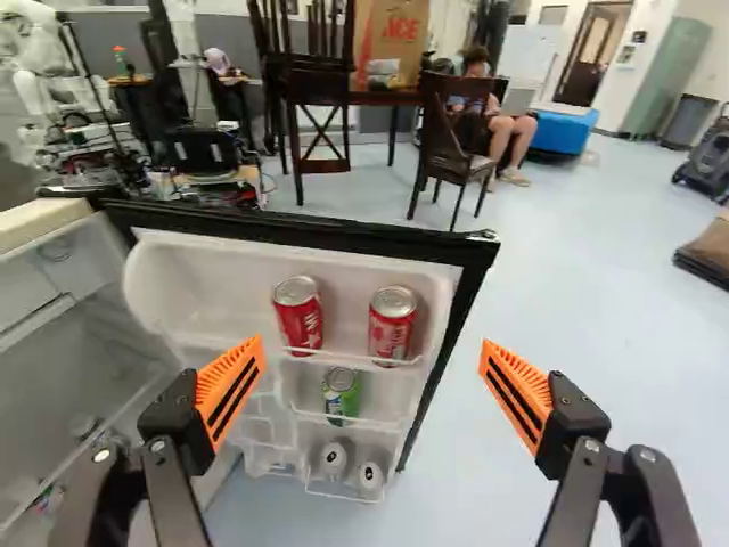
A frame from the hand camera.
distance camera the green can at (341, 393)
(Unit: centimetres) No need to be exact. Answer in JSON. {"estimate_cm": 43}
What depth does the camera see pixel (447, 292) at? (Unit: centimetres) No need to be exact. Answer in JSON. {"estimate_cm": 30}
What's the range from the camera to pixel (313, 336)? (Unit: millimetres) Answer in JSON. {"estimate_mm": 351}
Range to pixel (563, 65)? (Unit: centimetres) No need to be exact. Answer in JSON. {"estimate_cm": 595}
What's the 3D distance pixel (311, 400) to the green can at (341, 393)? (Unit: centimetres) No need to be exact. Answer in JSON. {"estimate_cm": 9}
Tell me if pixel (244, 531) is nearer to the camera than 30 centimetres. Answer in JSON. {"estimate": false}
